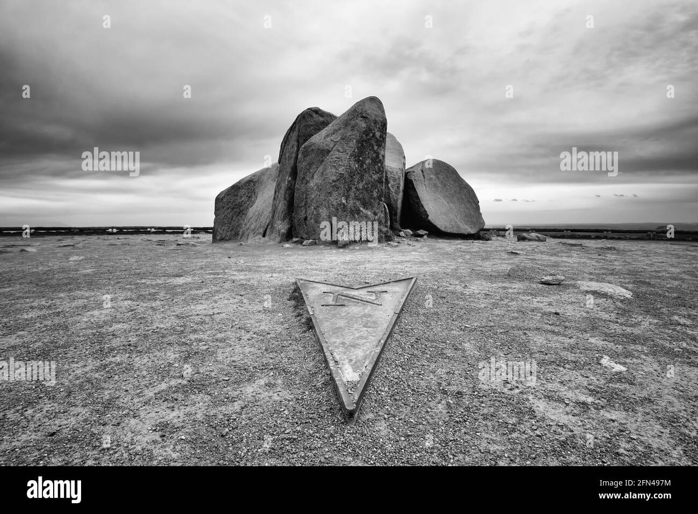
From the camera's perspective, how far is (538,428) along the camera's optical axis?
210cm

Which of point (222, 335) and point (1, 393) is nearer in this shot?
point (1, 393)

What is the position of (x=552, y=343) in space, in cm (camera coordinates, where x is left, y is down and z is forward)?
(-199, 84, 338)

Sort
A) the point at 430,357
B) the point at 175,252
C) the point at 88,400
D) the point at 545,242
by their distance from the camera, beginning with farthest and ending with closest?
the point at 545,242
the point at 175,252
the point at 430,357
the point at 88,400

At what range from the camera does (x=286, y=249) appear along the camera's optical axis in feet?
33.7

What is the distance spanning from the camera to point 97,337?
3443 millimetres

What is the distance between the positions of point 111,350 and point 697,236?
19.7 m

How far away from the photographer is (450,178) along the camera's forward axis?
1590 cm

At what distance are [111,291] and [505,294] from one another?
5868 millimetres

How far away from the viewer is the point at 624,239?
1548 cm

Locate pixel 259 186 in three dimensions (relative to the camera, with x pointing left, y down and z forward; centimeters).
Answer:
(423, -334, 1636)

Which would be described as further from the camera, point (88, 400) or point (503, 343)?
point (503, 343)

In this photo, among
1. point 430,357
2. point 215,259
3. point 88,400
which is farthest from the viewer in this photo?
point 215,259

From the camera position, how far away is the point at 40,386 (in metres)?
2.55

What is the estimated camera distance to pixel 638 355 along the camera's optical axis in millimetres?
3127

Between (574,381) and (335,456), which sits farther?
(574,381)

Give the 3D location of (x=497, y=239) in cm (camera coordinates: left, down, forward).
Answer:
(-677, -80, 1575)

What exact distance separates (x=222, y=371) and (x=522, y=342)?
279 centimetres

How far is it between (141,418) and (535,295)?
4.93 m

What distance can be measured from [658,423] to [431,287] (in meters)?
3.25

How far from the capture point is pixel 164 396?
244cm

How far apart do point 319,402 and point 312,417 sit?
167 mm

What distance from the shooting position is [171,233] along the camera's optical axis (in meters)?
25.0
